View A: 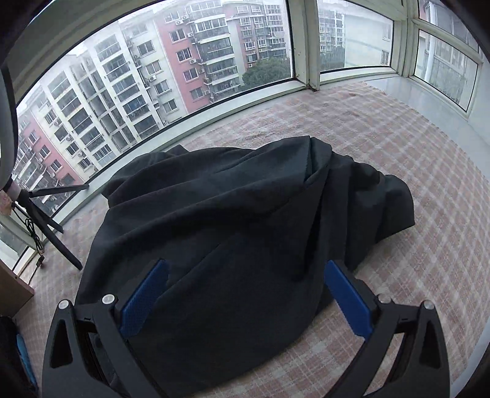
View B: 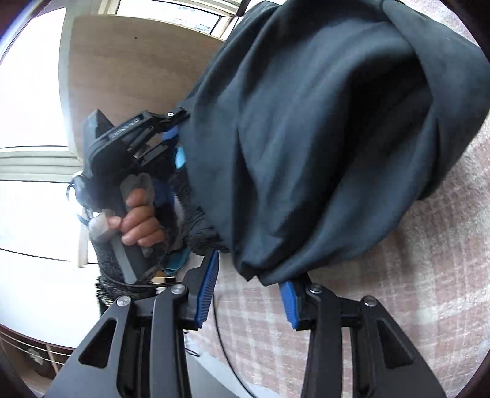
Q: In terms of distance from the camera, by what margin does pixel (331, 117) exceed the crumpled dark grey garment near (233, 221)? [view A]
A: 0.201 m.
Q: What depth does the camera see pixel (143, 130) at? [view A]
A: 0.399 m.
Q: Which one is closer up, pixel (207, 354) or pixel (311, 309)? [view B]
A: Pixel (311, 309).
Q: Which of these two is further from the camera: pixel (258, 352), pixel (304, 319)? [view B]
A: Pixel (258, 352).
